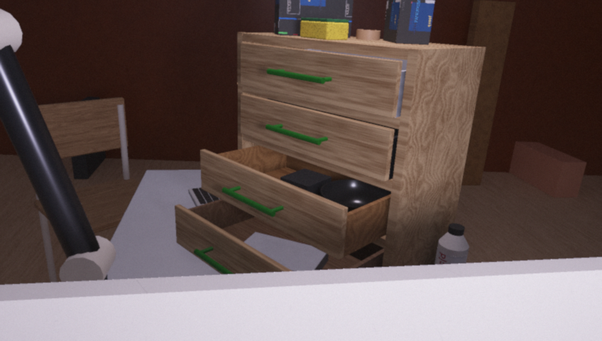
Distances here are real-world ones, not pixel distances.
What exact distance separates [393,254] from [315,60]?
37.8 cm

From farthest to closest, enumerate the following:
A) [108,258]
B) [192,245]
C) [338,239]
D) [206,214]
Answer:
[206,214] → [192,245] → [338,239] → [108,258]

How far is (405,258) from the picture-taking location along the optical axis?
0.830 metres

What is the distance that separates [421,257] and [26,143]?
700 mm

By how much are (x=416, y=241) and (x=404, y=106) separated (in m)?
0.281

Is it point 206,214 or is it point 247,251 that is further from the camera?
point 206,214

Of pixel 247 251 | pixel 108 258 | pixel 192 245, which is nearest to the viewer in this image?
pixel 108 258

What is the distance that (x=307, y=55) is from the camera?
81.5 cm

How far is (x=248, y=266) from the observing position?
0.782 meters

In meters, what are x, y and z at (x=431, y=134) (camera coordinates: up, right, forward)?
(0.063, 0.230, 0.772)

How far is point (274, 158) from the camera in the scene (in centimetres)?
109.4

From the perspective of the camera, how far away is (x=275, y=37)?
0.881 metres

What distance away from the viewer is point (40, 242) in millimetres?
2419

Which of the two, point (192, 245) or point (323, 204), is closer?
point (323, 204)

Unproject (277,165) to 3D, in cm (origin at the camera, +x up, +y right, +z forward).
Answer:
(1.2, -5.8, 111.0)

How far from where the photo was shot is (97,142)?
1976mm

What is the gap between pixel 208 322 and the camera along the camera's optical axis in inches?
12.98

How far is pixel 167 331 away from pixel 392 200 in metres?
0.508

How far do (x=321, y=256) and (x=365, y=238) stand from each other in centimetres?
15.2

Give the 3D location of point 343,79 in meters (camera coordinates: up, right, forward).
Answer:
(0.159, 0.075, 0.766)

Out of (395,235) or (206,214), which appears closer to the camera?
(395,235)

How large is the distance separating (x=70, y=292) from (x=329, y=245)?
46.1cm

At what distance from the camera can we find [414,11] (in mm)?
806
